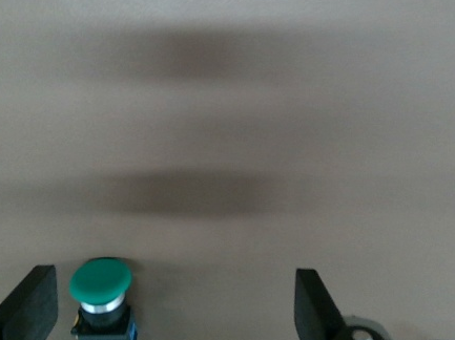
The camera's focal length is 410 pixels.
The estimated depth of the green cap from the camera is 25.7 centimeters.
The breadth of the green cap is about 3.8 centimeters.
